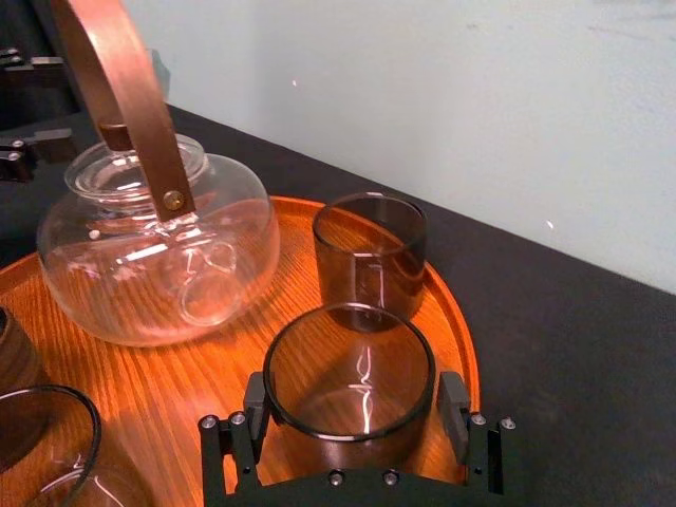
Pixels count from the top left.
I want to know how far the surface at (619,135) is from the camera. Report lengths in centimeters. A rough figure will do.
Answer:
26 cm
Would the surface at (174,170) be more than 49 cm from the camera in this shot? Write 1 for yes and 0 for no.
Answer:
0
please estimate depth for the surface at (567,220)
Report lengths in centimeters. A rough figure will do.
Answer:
31 cm
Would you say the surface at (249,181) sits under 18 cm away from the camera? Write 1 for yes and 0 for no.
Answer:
0
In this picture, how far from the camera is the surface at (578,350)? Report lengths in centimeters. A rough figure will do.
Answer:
24 cm
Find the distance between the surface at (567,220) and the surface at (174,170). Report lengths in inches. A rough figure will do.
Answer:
11 in
